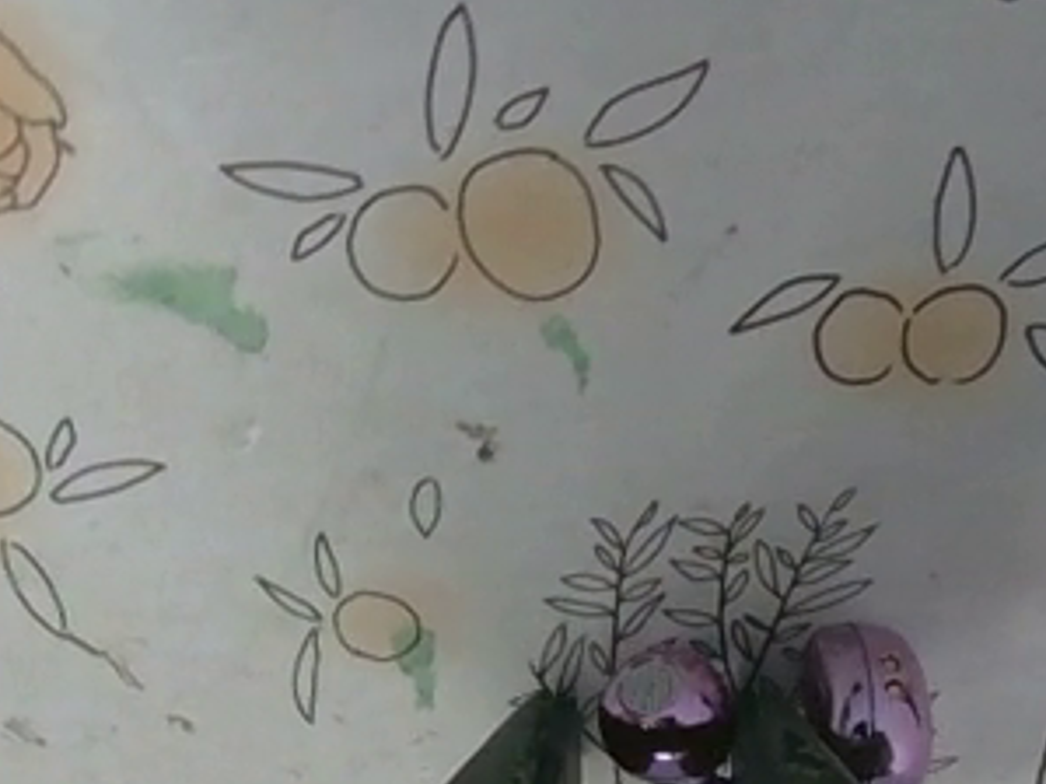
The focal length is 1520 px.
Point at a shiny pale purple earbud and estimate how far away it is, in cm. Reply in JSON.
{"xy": [869, 705], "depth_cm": 14.2}
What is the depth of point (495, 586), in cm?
14.0
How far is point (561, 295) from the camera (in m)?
0.122
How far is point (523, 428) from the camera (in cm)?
13.0
